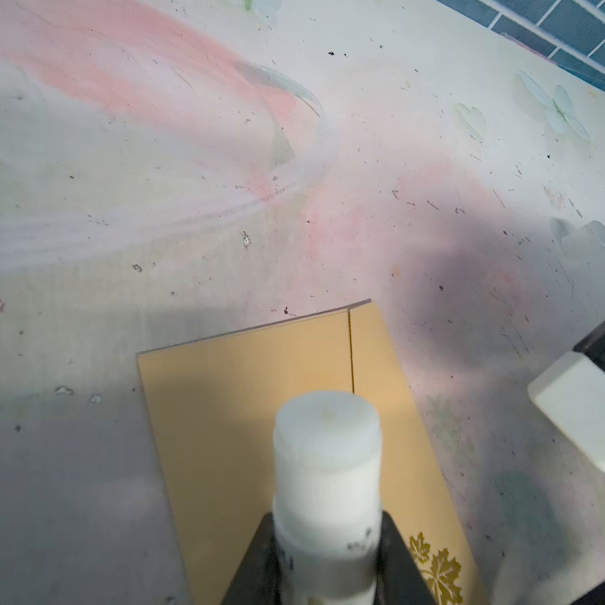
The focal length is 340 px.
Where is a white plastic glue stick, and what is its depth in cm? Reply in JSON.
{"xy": [328, 439], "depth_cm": 6.5}
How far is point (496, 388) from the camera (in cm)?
19.7
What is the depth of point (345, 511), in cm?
6.5
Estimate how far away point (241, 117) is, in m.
0.183
